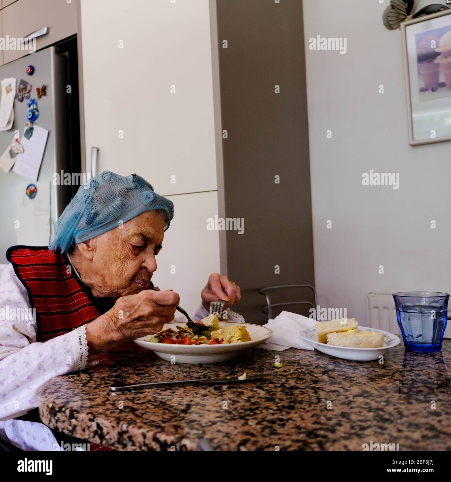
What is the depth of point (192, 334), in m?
1.00
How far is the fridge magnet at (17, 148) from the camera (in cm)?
258.6
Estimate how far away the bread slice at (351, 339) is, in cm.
86.2
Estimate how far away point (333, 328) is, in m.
0.93
